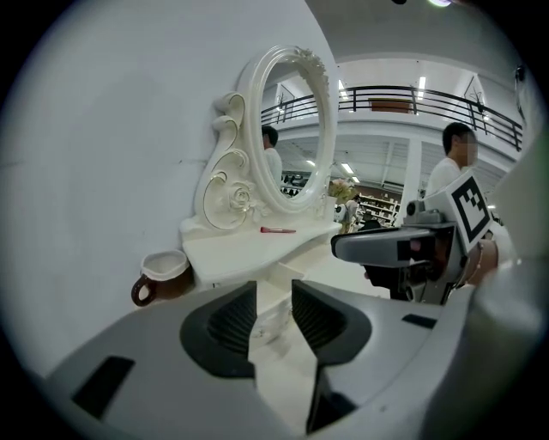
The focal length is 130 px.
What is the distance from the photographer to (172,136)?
0.608 ft

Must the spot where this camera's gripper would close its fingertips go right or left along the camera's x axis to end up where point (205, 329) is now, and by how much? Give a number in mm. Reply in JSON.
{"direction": "left", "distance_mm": 42}

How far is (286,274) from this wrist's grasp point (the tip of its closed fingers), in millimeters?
165

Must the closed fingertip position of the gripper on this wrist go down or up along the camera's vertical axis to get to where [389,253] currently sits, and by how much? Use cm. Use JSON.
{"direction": "up", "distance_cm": 2.4}

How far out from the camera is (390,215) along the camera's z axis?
3.446 m

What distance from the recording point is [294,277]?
0.249m

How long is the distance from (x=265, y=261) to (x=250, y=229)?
14.9cm

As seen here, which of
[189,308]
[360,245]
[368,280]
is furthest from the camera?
[368,280]

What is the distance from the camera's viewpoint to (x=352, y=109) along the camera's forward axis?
209.4 centimetres

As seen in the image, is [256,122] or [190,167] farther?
[256,122]

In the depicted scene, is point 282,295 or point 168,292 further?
point 282,295

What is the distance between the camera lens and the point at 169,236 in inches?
9.04

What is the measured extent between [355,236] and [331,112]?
0.723 meters

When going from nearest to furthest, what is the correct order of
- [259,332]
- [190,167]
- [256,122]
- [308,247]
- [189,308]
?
[189,308] → [259,332] → [190,167] → [256,122] → [308,247]

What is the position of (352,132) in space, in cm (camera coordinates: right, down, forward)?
(157.4, -175.8, 207.7)

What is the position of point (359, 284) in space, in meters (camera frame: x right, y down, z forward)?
(0.255, 0.193, 0.318)

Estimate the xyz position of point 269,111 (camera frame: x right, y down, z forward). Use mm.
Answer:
(-129, -3367, 3306)

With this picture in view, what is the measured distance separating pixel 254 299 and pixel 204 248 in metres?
0.170

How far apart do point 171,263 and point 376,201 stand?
5174mm

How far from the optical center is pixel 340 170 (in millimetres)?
4002

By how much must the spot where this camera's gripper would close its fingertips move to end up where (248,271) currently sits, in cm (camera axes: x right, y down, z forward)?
(-4.9, 3.0, 8.7)

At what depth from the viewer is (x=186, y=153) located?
217mm

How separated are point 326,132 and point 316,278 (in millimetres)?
684

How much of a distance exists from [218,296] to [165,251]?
0.794ft

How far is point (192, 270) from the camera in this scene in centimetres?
22.7

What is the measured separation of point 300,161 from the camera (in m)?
3.423
